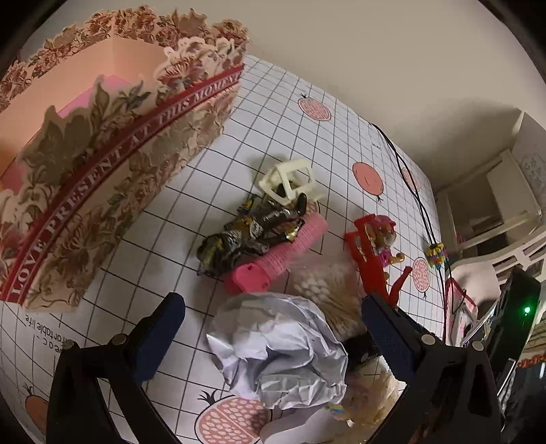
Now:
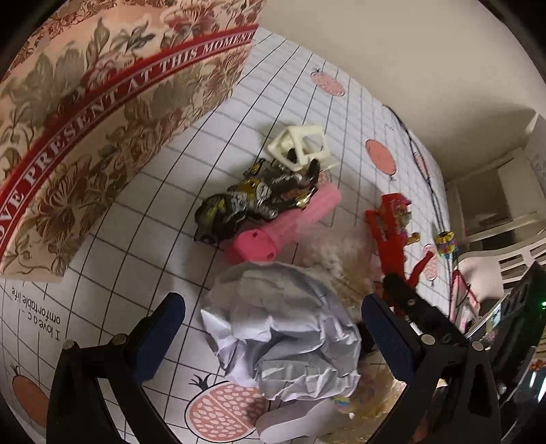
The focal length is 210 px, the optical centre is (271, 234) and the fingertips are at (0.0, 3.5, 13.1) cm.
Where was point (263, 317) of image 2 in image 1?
[260, 339]
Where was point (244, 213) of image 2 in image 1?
[240, 250]
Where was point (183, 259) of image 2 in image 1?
[188, 290]
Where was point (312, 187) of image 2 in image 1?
[300, 220]
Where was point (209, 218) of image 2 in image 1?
[209, 255]
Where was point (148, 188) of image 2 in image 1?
[152, 226]
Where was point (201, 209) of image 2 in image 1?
[202, 247]
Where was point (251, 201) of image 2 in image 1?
[246, 238]
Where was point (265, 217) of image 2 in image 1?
[258, 251]
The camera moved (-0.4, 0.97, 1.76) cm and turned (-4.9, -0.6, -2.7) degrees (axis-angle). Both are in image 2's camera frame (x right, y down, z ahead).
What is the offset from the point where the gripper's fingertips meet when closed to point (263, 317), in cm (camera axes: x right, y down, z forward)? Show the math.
Match in image 1: (260, 339)
Lens distortion: small
Without the rotation = (260, 339) rotated by (4.9, 0.6, 2.7) degrees = (258, 317)
Disparity in x = 258 - 263 = -5 px, too small to triangulate
Depth ≈ 8.8 cm
Right of the camera ≈ -0.3 cm
Down from the camera ≈ 3.7 cm
Offset = (right, down, depth) - fingertips = (-0.3, 3.7, 8.8) - (0.0, 3.5, 13.1) = (-0.3, 0.2, -4.3) cm
Between the fingers? maybe
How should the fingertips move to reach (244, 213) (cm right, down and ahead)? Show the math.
Match in image 1: (240, 250)
Lens distortion: small
Without the rotation = (240, 250) rotated by (4.9, 0.6, 2.7) degrees = (242, 231)
Disparity in y = 231 - 213 = 18 px
Pixels from centre = 231 - 234 = -3 px
Depth = (focal length · move down - pixels from centre · move ahead) / disparity = (210 · 0.97 - (-3) · 1.76) / 18 = (203.7 - (-5.28)) / 18 = 208.98 / 18 = 11.6 cm
Right of the camera = (x - centre x) · depth / focal length = (244 - 271) · 11.6 / 210 = -1.5 cm
Down from the camera = (y - centre y) · depth / focal length = (213 - 234) · 11.6 / 210 = -1.2 cm
Offset = (right, down, depth) - fingertips = (-1.5, -1.2, 11.6) - (0.0, 3.5, 13.1) = (-1.5, -4.7, -1.5) cm
Between the fingers? no
